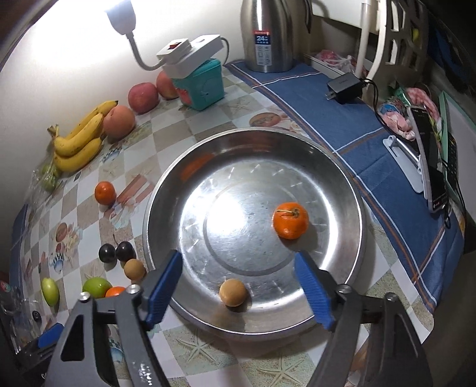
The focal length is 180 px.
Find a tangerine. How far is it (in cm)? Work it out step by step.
Location: (291, 220)
Endpoints: (289, 202), (291, 240)
Apparent size = √((291 − 289)² + (240 − 202)²) = 38 px
Real size ≈ 3.7 cm
Depth = focal length × real size / apparent size = 180 × 3.7 / 38 = 17.5 cm
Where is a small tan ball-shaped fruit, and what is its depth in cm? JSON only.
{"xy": [233, 292], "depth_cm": 15.1}
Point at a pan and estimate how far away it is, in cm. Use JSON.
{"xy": [167, 205], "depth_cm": 20.5}
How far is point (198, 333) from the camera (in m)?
0.155
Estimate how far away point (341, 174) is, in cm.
17.8
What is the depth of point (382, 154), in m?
0.220
